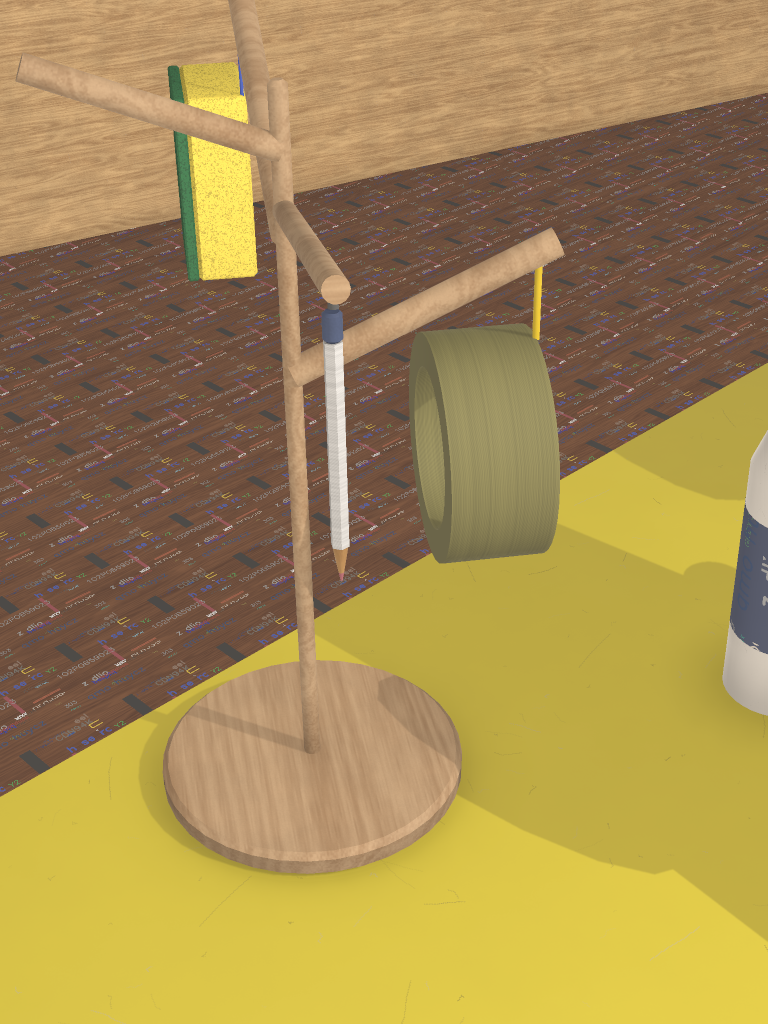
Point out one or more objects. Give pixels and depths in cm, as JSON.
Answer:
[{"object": "pencil", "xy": [336, 434], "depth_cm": 52.5}]

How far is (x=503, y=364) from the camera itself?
26.41 inches

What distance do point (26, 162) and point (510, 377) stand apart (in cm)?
295.3

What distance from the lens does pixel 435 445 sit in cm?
74.9

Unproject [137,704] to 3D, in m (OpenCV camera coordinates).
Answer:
(-0.341, 0.266, 2.125)

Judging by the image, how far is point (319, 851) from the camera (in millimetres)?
727

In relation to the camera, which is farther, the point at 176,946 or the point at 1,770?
the point at 1,770

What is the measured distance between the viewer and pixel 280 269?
0.64 m

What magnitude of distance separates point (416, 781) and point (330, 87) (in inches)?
124.07

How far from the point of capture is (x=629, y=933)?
2.295 feet

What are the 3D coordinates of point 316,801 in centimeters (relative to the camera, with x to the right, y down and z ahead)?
(-3.3, 14.2, 75.6)

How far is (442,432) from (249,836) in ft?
0.72

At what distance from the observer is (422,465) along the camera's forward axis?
0.75 metres

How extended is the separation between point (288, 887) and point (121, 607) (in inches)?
64.24

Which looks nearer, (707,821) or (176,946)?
(176,946)

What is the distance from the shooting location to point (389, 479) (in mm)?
2624

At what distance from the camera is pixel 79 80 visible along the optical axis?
58.7cm

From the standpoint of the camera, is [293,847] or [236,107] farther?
[236,107]
